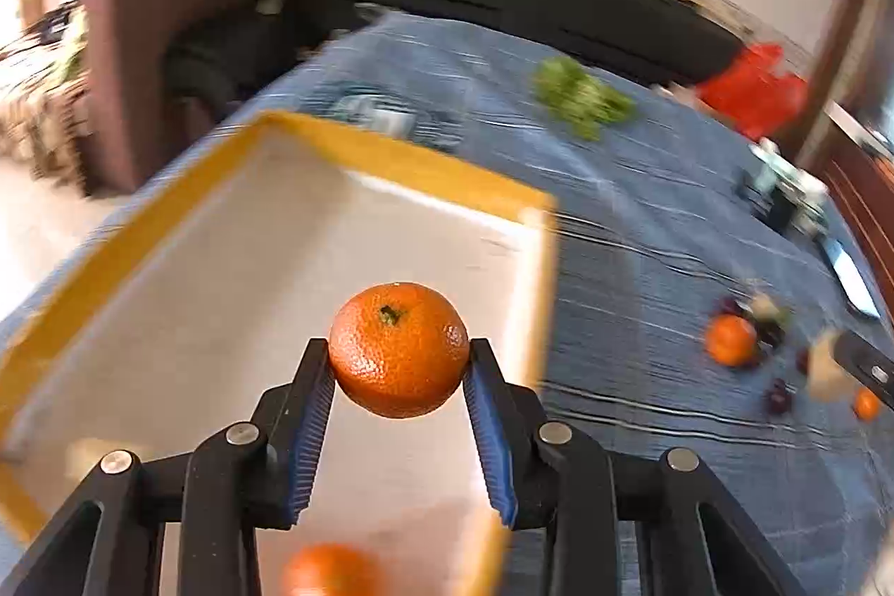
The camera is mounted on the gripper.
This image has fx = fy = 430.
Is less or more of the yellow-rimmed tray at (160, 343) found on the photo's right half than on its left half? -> Less
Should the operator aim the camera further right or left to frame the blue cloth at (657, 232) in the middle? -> Right
